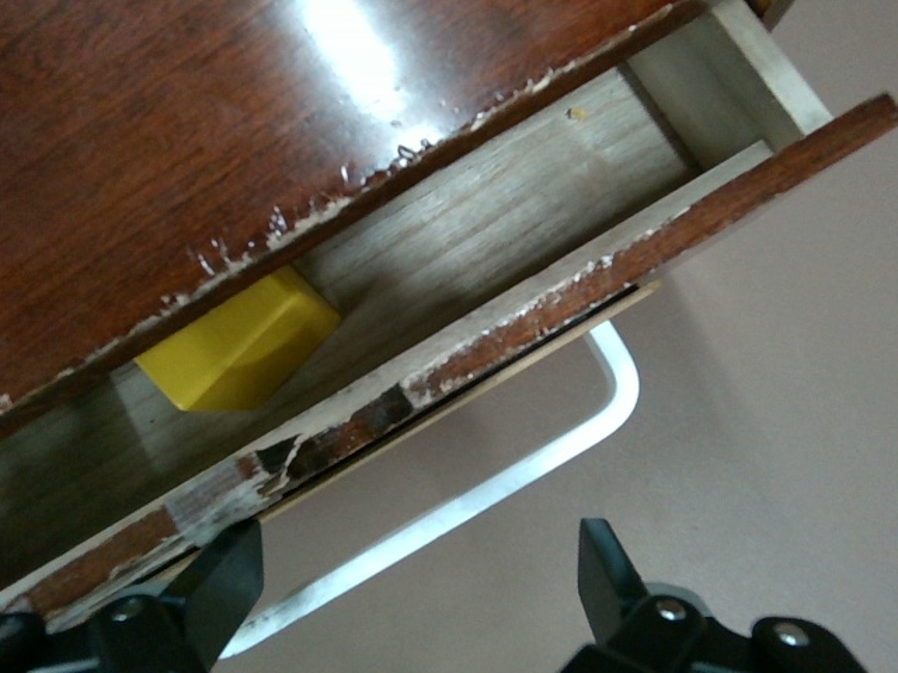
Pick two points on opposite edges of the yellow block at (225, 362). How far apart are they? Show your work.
True size ≈ 5.7 cm
Edges: (170, 398), (323, 301)
Apparent size = √((323 - 170)² + (398 - 301)²) = 181 px
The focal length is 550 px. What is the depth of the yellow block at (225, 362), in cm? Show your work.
Distance from the camera = focal length · true size / apparent size = 550 · 5.7 / 181 = 17.3 cm
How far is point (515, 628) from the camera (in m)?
0.303
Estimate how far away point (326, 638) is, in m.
0.310
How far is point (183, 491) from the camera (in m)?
0.126
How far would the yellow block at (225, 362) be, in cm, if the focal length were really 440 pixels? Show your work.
Distance from the camera = focal length · true size / apparent size = 440 · 5.7 / 181 = 13.9 cm
